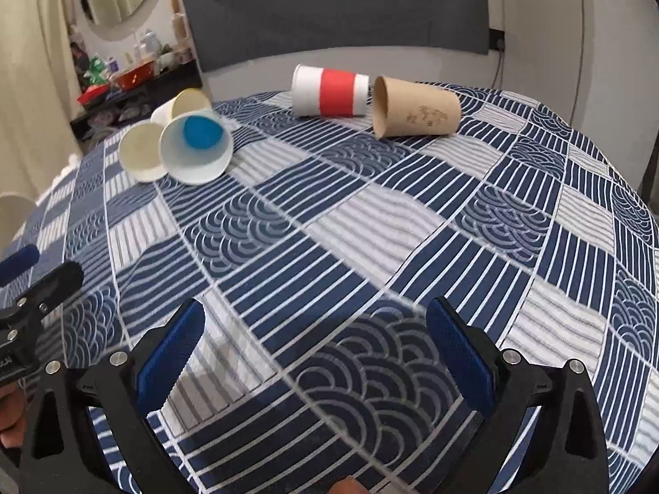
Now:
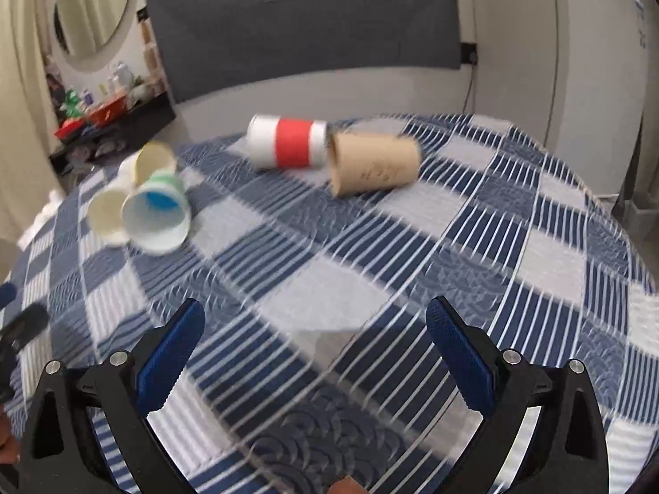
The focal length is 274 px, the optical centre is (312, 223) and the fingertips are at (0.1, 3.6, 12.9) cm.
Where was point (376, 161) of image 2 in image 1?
[422, 105]
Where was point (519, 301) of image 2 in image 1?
[560, 240]
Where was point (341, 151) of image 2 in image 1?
[389, 93]
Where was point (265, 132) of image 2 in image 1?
[310, 79]
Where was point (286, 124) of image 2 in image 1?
[330, 74]
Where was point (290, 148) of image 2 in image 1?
[334, 96]
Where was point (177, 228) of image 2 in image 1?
[217, 161]
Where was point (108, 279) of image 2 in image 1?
[135, 212]
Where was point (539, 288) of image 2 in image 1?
[576, 232]
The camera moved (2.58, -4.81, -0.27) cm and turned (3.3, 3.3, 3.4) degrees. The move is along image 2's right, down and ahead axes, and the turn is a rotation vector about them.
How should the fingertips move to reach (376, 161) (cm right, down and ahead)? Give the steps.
In image 1: (422, 105)
Lens distortion: too large to triangulate
Depth by eye ≈ 24.9 cm
Right of the camera ≈ 6.0 cm
Down from the camera ≈ -5.9 cm
From the fingertips = (right, down, depth) - fingertips = (6.0, -5.9, 24.9) - (0.1, 3.6, 12.9) = (5.9, -9.5, 12.0) cm
Between the fingers? no
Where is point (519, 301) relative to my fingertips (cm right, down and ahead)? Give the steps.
In image 1: (560, 240)
Lens distortion: too large to triangulate
Depth by eye ≈ 15.8 cm
Right of the camera ≈ 15.8 cm
Down from the camera ≈ 6.0 cm
From the fingertips = (right, down, depth) - fingertips = (15.8, 6.0, 15.8) - (0.1, 3.6, 12.9) = (15.7, 2.4, 2.9) cm
Between the fingers? no
